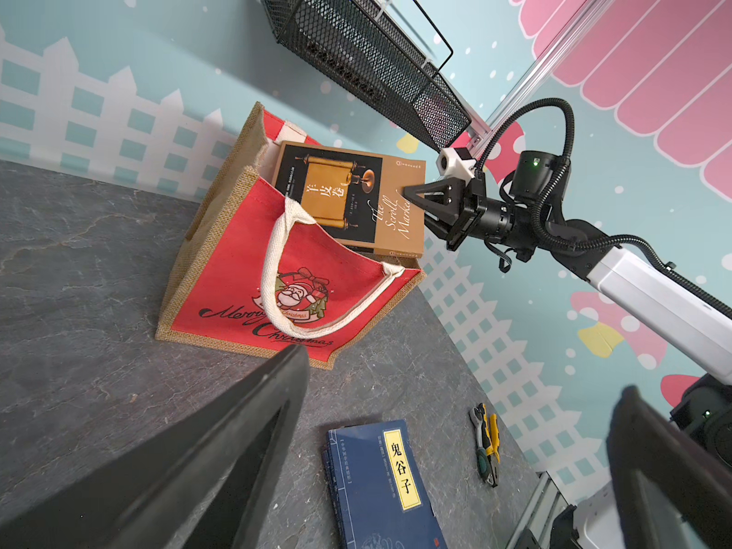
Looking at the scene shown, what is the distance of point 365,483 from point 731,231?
30.36 inches

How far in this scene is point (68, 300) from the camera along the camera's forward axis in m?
0.351

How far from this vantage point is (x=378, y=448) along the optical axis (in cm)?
45.2

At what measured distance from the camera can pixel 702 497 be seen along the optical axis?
0.191ft

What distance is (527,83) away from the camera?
2.440 feet

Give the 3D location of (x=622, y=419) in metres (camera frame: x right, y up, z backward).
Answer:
(0.070, -0.037, -0.081)

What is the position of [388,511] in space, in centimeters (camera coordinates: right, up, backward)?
(3.0, -28.2, -39.7)

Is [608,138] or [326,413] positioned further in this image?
[608,138]

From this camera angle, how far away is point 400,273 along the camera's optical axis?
37.6 cm

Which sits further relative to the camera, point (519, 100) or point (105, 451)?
point (519, 100)

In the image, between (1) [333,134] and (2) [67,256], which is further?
(1) [333,134]

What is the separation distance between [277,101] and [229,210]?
0.354 m

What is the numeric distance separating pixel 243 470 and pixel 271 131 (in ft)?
1.348

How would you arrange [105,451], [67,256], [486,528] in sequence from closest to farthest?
[105,451], [67,256], [486,528]

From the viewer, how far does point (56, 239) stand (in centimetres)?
38.8

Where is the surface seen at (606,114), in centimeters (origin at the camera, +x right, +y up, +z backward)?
(55.4, 34.4, -67.0)

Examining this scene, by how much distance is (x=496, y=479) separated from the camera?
0.578 metres

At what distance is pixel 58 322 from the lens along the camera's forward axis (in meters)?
0.332

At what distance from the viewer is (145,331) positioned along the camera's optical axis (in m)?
0.381

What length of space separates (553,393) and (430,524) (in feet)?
1.538

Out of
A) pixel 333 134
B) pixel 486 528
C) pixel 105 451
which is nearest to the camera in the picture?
pixel 105 451

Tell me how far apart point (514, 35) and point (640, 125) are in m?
0.333

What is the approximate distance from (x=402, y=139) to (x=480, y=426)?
666 millimetres
